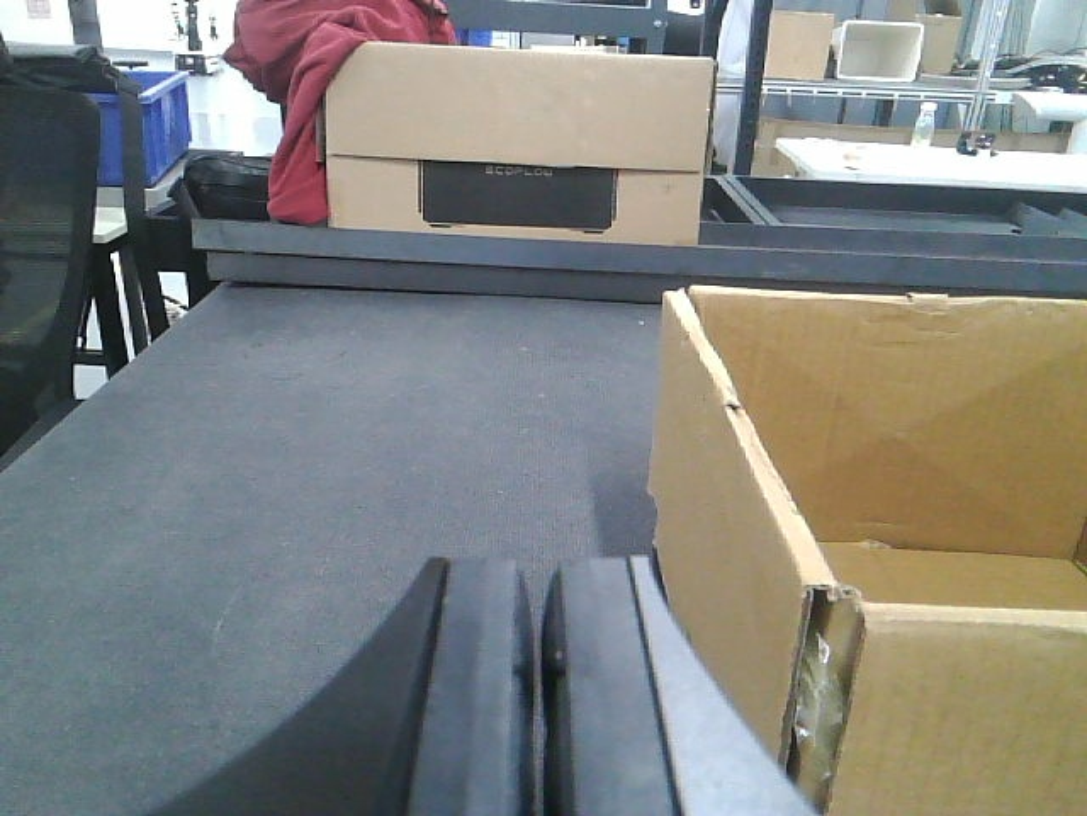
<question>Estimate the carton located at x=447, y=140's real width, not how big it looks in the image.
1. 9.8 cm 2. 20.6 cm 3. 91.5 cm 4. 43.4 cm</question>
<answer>2.</answer>
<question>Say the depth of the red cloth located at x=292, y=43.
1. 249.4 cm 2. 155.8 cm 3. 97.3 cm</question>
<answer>3.</answer>
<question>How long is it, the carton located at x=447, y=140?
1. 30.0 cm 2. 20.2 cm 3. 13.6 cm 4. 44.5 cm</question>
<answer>4.</answer>
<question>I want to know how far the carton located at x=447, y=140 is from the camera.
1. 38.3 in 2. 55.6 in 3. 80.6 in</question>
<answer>1.</answer>
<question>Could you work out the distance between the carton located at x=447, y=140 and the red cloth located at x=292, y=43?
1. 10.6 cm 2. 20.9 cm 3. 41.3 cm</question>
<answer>2.</answer>
